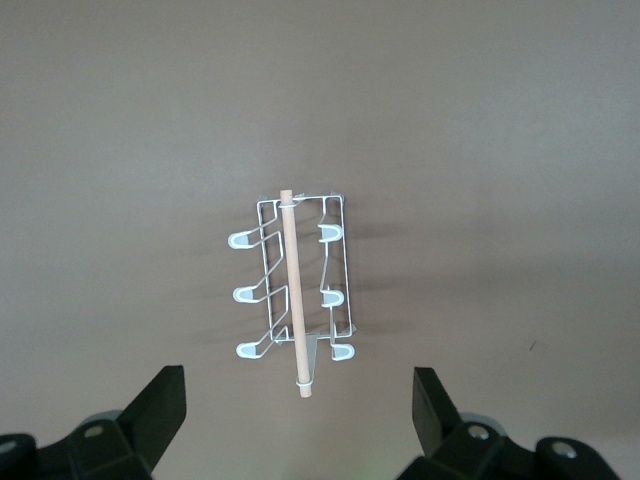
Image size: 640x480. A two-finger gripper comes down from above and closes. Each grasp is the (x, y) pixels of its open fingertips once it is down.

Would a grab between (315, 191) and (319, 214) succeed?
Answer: No

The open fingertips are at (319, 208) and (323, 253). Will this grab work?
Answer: Yes

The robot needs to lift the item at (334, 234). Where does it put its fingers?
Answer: [[330, 214], [330, 246]]

